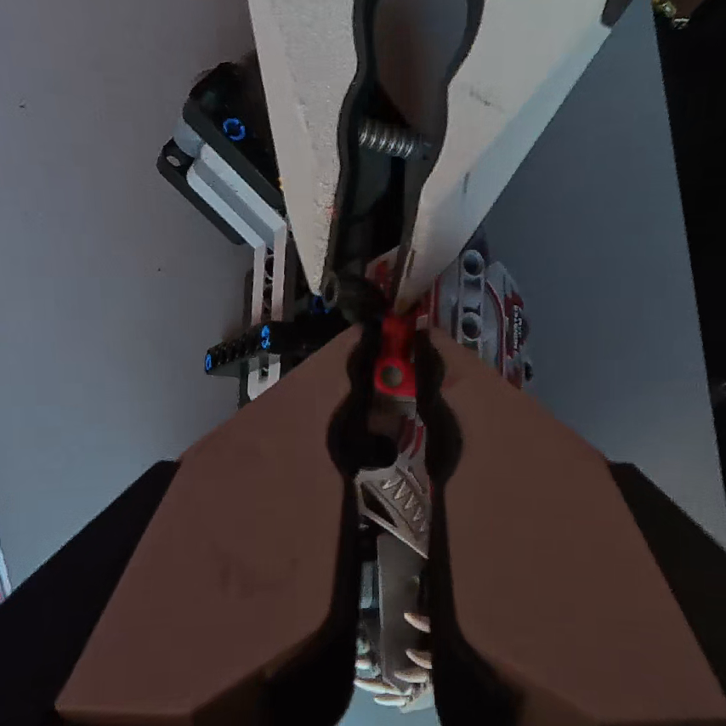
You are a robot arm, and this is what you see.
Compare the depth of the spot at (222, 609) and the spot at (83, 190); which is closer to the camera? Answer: The spot at (222, 609)
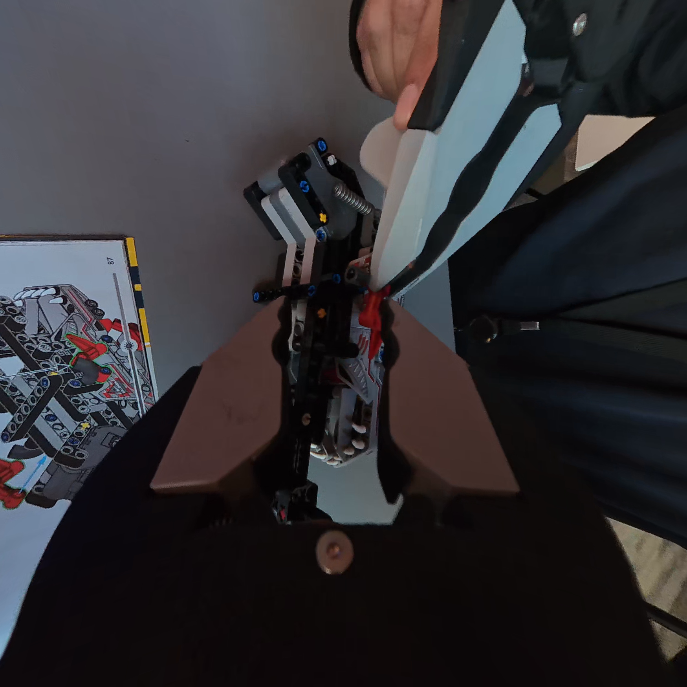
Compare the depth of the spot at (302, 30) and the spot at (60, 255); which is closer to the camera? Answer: The spot at (60, 255)
